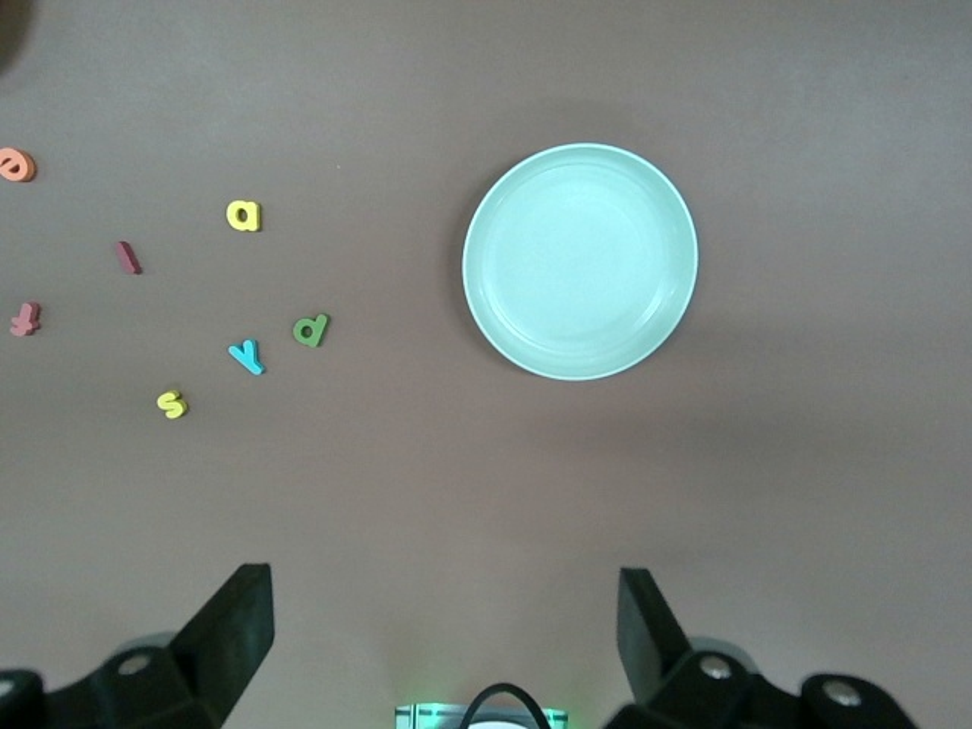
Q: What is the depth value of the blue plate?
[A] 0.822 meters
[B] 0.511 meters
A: B
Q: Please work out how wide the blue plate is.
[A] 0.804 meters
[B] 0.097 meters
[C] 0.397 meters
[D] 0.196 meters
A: D
